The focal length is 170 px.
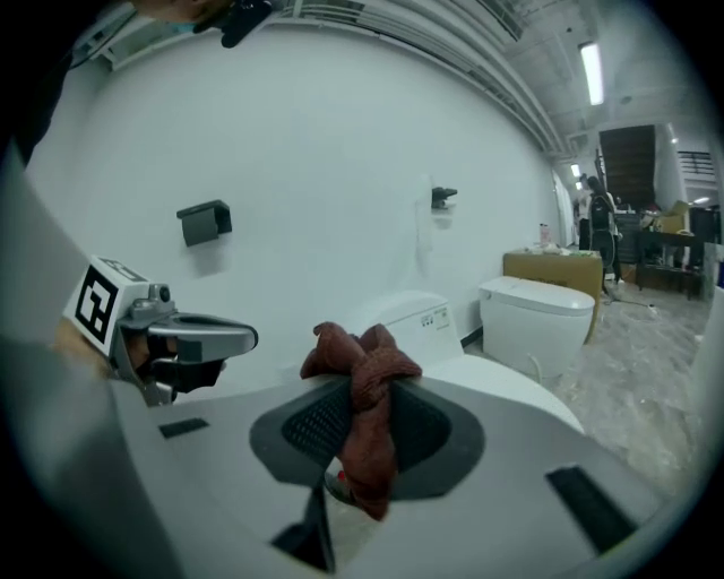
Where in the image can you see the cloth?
(364, 422)

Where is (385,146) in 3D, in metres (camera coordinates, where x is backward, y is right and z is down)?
(-0.734, 0.080, -0.727)

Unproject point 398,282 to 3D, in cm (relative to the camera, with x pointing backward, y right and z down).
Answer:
(-87.3, 15.0, -2.9)

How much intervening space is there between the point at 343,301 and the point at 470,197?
3.655 feet

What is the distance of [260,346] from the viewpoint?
63.5cm

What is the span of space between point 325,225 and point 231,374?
776mm

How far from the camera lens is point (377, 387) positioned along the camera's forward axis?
3.35 inches

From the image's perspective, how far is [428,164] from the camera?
85.3 cm

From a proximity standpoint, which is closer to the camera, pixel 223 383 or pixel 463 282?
pixel 223 383

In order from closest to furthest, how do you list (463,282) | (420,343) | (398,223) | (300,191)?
(420,343) → (300,191) → (398,223) → (463,282)

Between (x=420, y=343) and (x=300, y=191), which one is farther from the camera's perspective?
(x=300, y=191)

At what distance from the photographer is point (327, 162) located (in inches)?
25.21

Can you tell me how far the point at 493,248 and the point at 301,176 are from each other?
1439 millimetres

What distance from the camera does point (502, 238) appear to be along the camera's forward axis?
1.266 meters

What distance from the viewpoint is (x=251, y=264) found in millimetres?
587

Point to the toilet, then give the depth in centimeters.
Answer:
[498, 390], 32.1 centimeters

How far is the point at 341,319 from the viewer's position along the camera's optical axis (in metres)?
0.770

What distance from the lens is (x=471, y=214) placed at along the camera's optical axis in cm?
105.0

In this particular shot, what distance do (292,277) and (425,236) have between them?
708 millimetres
